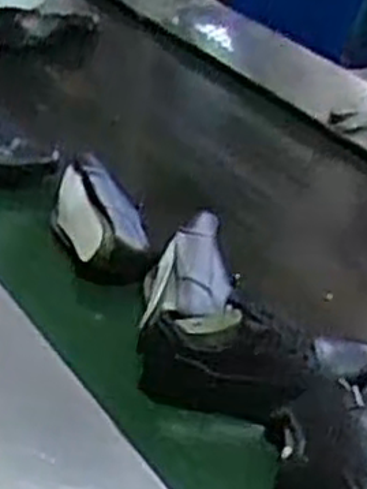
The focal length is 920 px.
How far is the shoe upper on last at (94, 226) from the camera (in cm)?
139.9
